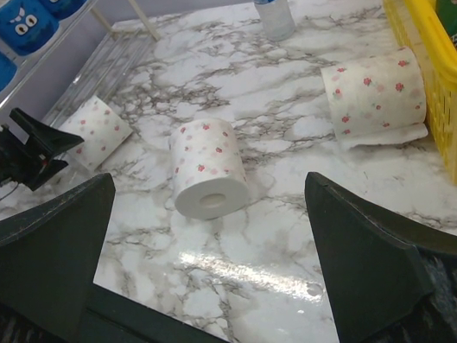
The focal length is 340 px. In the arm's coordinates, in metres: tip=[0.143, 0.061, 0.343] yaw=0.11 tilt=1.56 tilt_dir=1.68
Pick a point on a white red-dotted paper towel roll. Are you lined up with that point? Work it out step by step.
White red-dotted paper towel roll: pixel (210, 182)
Spot straight below the gripper: (329, 325)
Offset right in the picture ≈ -0.108 m
Offset up in the picture ≈ 0.163 m
Picture right, in the arm's axes = (cos(yaw), sin(yaw)) = (cos(0.11), sin(0.11)) = (0.994, 0.110)
Picture up, in the arm's axes = (-sin(yaw), cos(yaw)) = (-0.110, 0.994)
Move = offset right * picture right + offset up * picture up = -0.108 * (0.994, 0.110) + 0.163 * (-0.110, 0.994) = (-0.125, 0.150) m
Target = tip + move = (0.143, 0.061) + (-0.125, 0.150) = (0.018, 0.211) m
Distance to move = sqrt((-0.125)^2 + 0.150^2) = 0.195 m
Lined up (within 0.02 m)? 0.195 >= 0.02, so no
